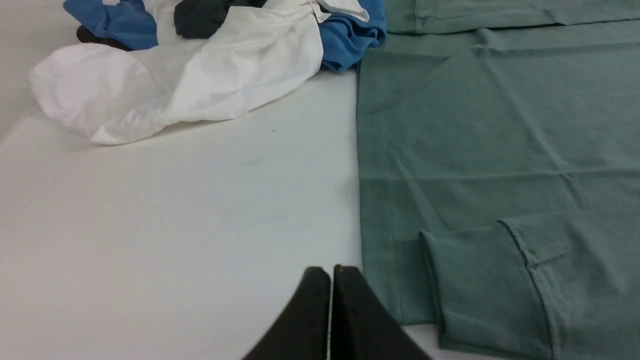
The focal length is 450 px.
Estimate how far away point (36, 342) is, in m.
0.26
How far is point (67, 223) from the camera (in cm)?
33.1
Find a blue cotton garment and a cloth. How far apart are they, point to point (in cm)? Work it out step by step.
Blue cotton garment: at (350, 35), depth ≈ 49.9 cm
Cloth: at (114, 93), depth ≈ 46.2 cm
Gap in the image plane ≈ 25.3 cm
Depth gap = 49.9 - 46.2 = 3.7 cm
Straight-line distance = √(gap in the image plane² + depth gap²) = √(25.3² + 3.7²) = 25.6 cm
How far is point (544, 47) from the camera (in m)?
0.49
